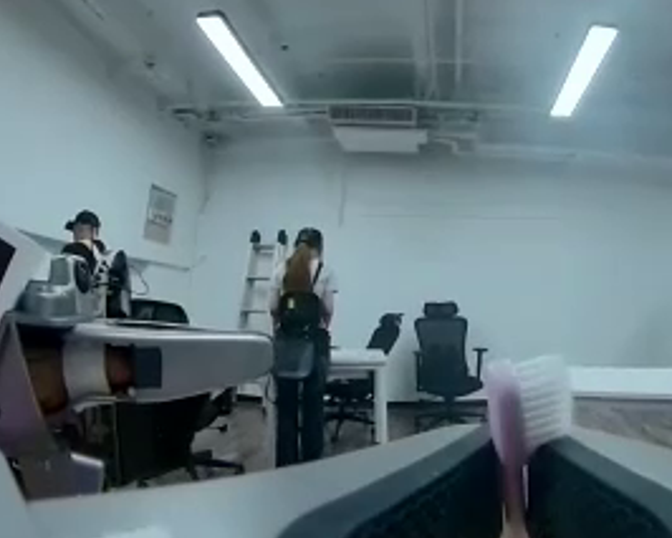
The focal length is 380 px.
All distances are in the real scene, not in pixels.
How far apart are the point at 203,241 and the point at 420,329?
2.933 m

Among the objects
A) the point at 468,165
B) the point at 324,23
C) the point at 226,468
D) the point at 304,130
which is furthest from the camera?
the point at 304,130

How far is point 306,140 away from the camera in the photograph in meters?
4.726

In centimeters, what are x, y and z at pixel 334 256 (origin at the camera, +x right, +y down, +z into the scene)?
(-1.6, -13.6, 436.8)

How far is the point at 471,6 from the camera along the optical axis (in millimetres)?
2692

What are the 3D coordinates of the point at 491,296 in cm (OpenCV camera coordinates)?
(154.6, 30.3, 371.2)

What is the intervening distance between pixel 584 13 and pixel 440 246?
2.692 meters

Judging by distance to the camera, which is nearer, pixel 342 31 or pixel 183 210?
pixel 342 31

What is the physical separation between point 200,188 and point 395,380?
10.734 ft

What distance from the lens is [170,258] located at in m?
4.633

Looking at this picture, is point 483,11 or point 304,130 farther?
point 304,130

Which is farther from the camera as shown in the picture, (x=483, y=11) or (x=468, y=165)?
(x=468, y=165)

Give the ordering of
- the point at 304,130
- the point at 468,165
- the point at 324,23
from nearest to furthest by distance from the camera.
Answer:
the point at 324,23
the point at 468,165
the point at 304,130

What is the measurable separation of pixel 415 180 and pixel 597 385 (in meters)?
3.280

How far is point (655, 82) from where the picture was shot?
2757 mm

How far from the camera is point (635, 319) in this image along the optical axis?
122.83 inches

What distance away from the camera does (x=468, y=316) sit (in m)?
3.767

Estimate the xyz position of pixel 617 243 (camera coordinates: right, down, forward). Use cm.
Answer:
(292.9, -25.5, 329.3)

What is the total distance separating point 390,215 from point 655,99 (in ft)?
11.179

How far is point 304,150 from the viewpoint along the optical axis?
15.470 feet

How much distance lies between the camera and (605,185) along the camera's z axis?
3.427 meters

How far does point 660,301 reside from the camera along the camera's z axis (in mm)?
3028

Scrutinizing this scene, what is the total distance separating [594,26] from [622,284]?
277.7cm
